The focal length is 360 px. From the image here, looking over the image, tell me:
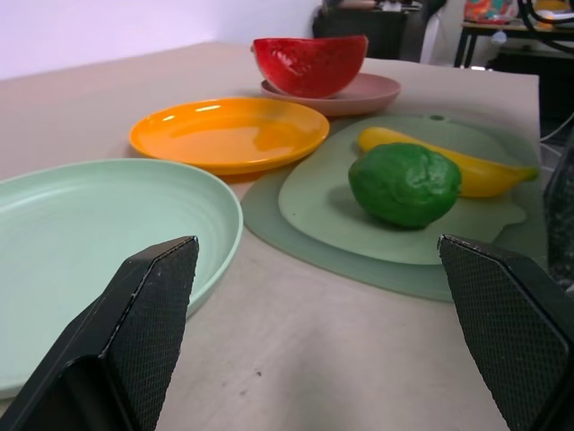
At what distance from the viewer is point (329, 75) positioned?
472 millimetres

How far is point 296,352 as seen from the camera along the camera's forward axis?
160 mm

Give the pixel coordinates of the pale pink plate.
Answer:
(377, 91)

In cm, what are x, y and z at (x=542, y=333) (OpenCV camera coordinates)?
(4.4, 2.0, 6.0)

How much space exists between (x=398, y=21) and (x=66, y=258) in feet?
4.148

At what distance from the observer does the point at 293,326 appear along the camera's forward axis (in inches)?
6.80

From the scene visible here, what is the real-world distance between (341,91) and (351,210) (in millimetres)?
292

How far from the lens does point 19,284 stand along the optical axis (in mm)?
190

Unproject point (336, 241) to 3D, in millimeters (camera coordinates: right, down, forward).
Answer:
(31, 14, 223)

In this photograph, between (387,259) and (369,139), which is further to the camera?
(369,139)

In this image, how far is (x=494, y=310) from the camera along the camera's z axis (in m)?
0.074

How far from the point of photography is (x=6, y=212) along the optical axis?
236 millimetres

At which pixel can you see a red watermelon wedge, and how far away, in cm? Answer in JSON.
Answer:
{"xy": [309, 63], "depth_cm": 46.8}

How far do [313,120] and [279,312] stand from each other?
24.9 centimetres

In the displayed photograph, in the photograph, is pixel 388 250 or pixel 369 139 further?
pixel 369 139

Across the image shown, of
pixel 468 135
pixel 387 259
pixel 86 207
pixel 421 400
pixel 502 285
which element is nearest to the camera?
pixel 502 285

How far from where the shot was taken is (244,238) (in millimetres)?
229

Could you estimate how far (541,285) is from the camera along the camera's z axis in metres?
0.066

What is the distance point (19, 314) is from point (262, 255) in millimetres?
129
